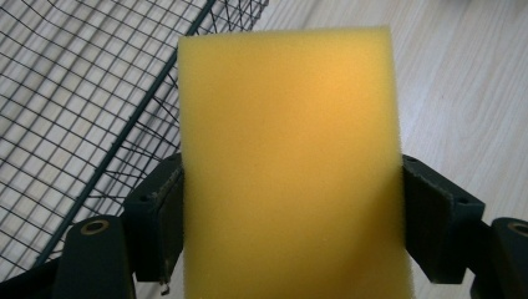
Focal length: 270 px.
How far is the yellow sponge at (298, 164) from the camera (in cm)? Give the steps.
Real size ≈ 6.5 cm
Edges: (185, 168), (400, 162)
Size in pixels = √((400 - 185)² + (168 - 162)²) = 215 px
Distance from the camera = focal length · real size / size in pixels = 270 · 6.5 / 215 = 8.2 cm
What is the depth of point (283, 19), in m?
0.21
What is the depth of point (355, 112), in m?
0.08
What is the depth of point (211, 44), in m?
0.08
